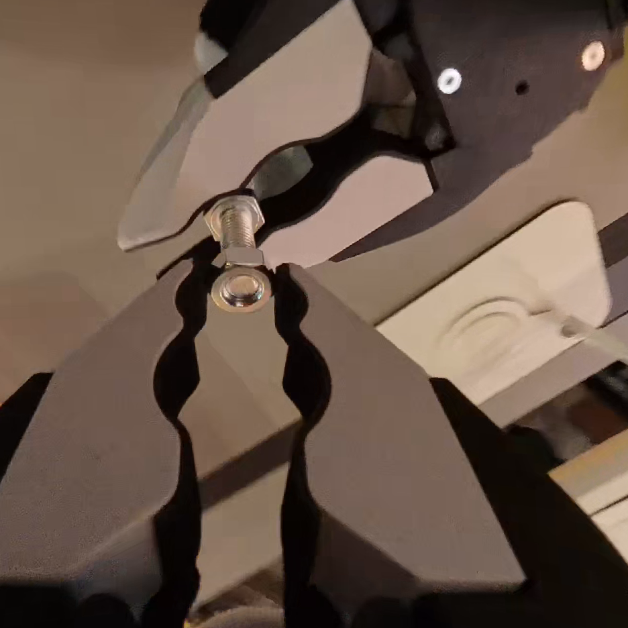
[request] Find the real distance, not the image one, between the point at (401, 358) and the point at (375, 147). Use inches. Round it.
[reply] Roughly 3 inches.
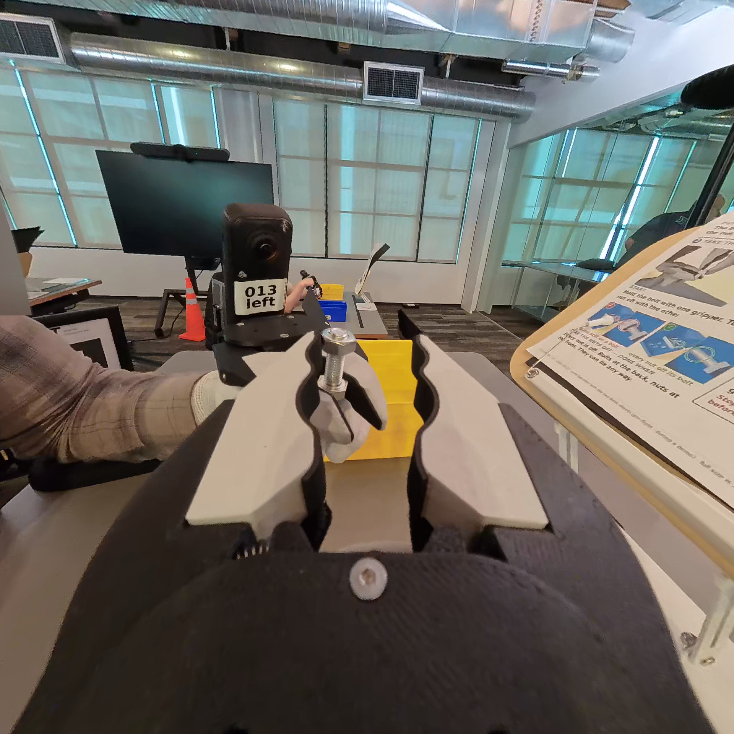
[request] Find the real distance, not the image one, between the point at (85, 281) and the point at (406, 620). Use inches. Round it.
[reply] Roughly 141 inches.
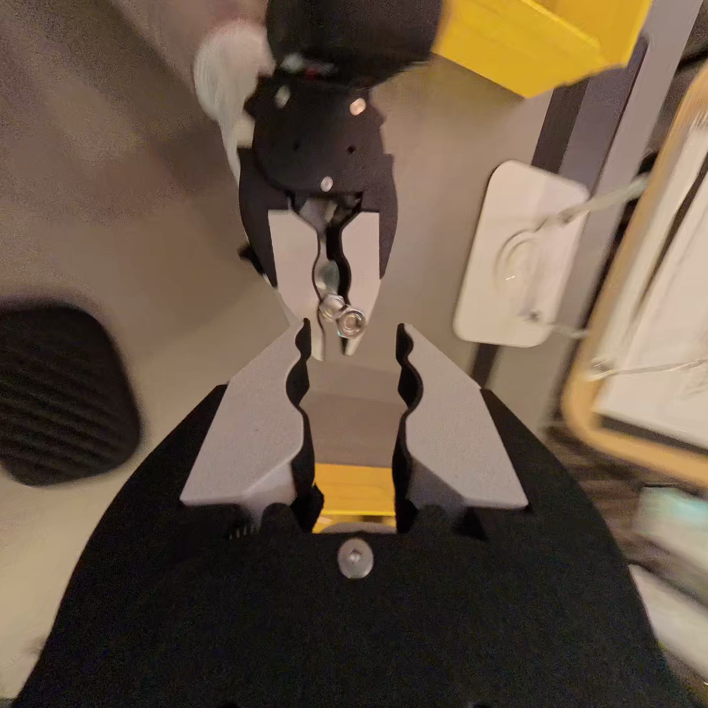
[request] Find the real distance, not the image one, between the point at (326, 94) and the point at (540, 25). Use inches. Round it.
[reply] Roughly 9 inches.
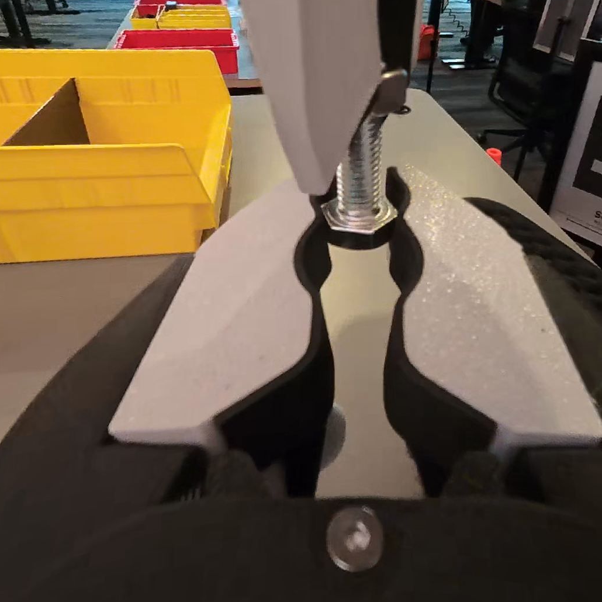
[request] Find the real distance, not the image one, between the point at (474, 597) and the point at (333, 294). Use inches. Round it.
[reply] Roughly 12 inches.
